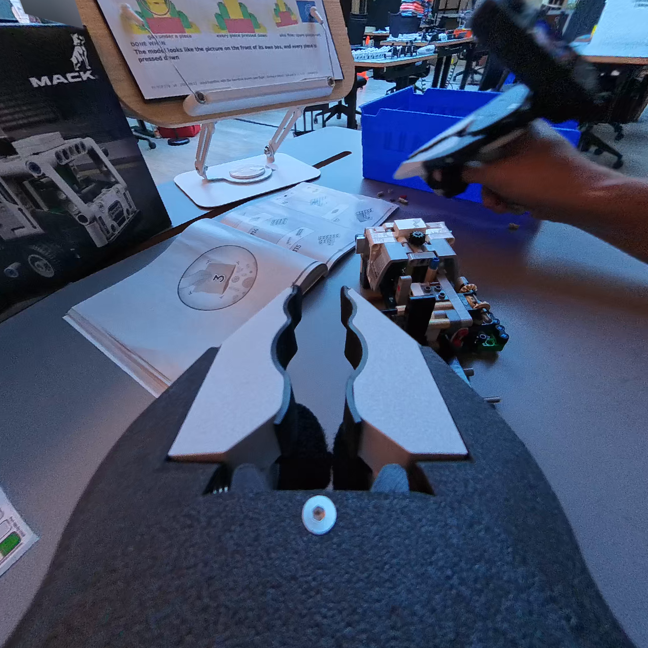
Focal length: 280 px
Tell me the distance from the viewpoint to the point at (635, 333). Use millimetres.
243 mm.
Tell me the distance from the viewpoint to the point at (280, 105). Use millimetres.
373 mm.
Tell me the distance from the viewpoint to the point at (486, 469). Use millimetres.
61 mm.
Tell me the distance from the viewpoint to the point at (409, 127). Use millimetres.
392 mm.
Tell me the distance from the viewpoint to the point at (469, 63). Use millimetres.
4102 mm.
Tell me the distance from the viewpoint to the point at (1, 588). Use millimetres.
139 mm.
